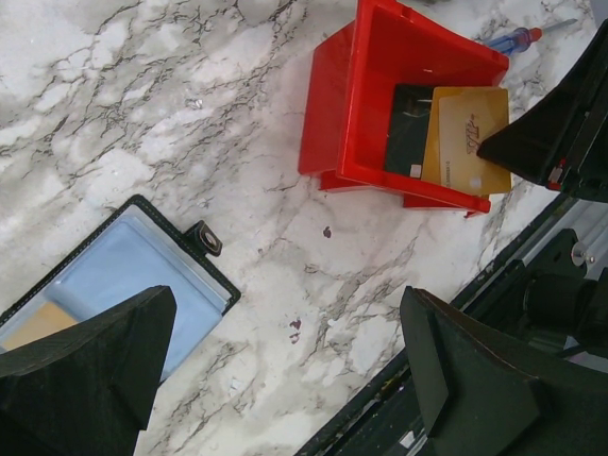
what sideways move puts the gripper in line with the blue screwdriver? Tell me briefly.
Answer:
Around 21.8 cm right.
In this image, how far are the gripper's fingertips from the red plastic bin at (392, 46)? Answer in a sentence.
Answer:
The fingertips are 23.7 cm from the red plastic bin.
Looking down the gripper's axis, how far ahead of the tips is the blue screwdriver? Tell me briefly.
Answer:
Around 33.9 cm to go.
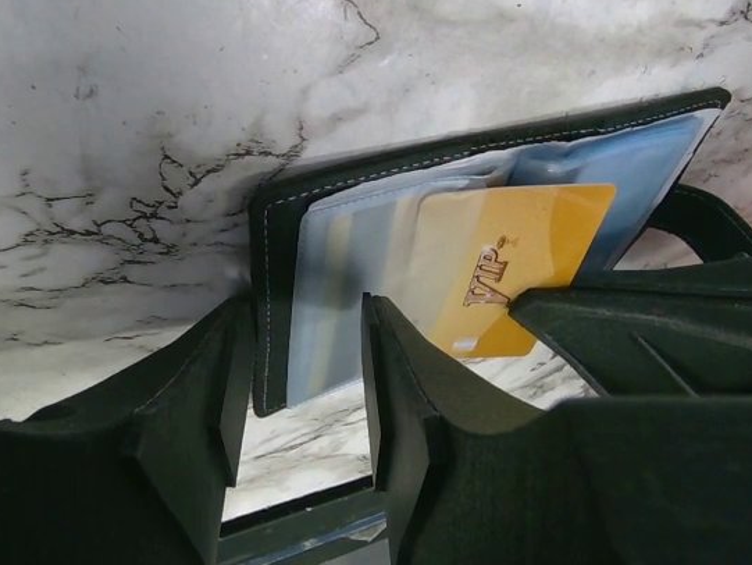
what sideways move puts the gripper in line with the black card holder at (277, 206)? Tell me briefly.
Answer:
Around 0.5 cm left.
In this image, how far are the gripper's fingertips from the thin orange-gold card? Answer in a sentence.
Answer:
The fingertips are 6.8 cm from the thin orange-gold card.
